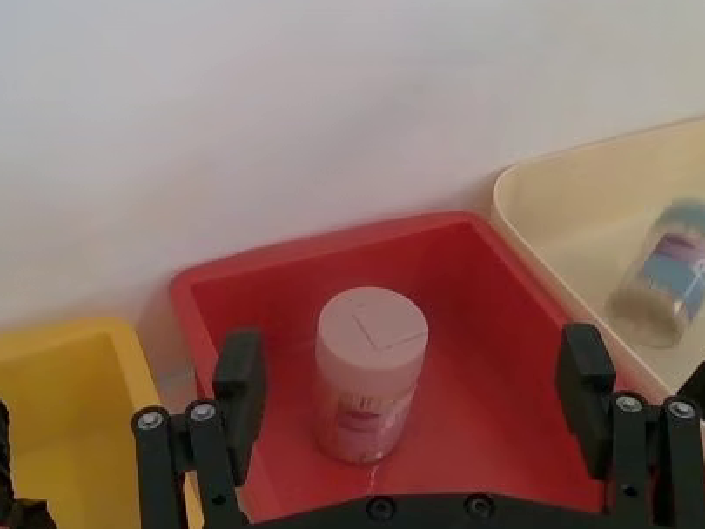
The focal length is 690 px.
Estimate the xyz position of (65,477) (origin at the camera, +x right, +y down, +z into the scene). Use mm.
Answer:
(-134, 100, 325)

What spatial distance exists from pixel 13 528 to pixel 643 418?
0.650ft

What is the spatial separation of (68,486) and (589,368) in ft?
0.872

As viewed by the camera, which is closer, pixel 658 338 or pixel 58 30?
pixel 58 30

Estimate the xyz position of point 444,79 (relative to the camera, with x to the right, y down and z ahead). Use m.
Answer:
(0.048, -0.096, 0.357)

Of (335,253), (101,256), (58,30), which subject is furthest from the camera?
(335,253)

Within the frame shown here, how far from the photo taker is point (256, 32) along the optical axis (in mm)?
292

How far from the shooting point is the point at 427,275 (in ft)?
1.326

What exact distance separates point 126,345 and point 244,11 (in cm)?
15.1

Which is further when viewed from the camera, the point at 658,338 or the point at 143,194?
the point at 658,338

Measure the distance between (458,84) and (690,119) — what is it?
231mm

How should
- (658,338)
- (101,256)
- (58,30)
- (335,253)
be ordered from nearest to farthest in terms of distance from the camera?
(58,30), (101,256), (335,253), (658,338)

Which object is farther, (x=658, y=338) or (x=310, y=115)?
(x=658, y=338)

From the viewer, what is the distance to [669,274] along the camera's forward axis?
395 mm

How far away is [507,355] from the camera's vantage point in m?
0.382

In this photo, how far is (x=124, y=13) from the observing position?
0.858 ft

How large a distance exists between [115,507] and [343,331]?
13.3 cm

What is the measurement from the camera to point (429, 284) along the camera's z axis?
1.342 feet

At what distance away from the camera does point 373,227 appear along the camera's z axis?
38.5cm

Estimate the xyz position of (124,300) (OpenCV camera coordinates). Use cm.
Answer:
(-11.0, 1.8, 33.9)

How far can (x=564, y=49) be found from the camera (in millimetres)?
387

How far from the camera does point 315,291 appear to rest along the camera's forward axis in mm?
373

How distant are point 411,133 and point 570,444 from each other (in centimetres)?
18.4
